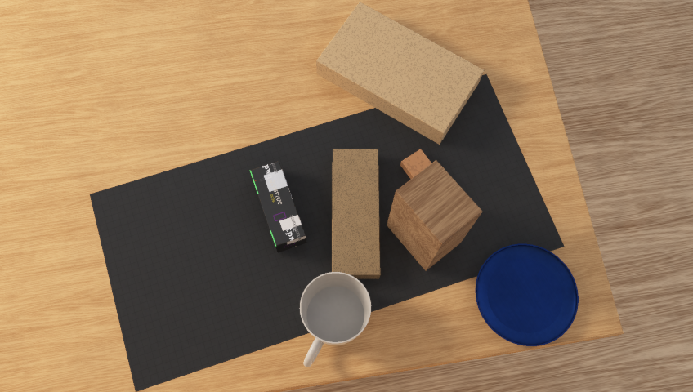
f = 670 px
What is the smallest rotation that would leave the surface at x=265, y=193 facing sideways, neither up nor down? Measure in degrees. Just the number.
90
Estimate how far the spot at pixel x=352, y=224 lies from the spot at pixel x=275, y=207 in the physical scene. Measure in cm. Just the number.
10.9
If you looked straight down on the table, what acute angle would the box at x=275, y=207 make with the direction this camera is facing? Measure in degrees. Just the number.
22
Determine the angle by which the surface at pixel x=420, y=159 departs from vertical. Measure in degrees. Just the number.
90
